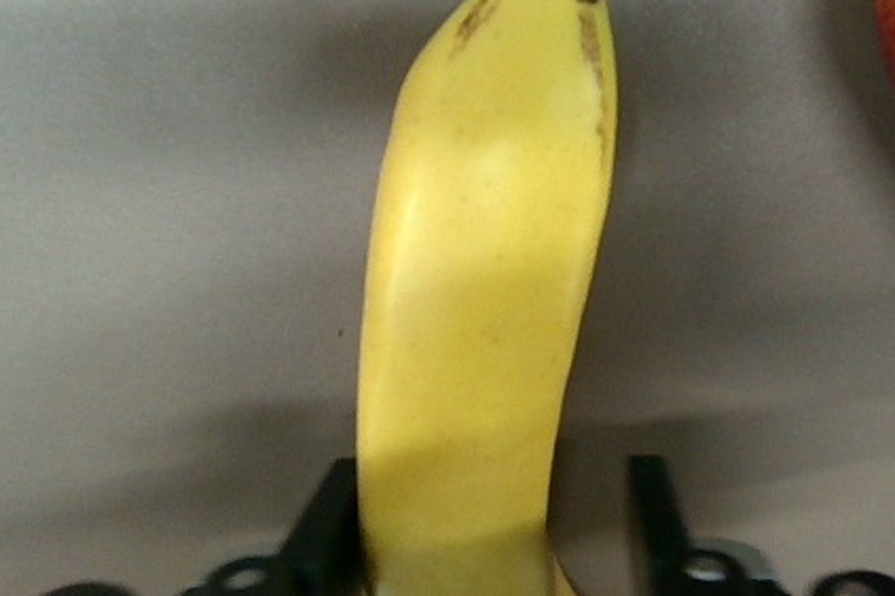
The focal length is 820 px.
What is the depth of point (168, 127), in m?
0.141
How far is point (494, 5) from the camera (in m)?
0.114
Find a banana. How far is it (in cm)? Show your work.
Pixel: (496, 170)
Edges: (363, 315), (581, 312)
Size in the image = √((581 - 363)² + (315 - 312)²) = 218 px
Actual size ≈ 3.2 cm
Depth = focal length · actual size / size in the image = 820 · 3.2 / 218 = 12.0 cm
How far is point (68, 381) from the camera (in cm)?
15.4
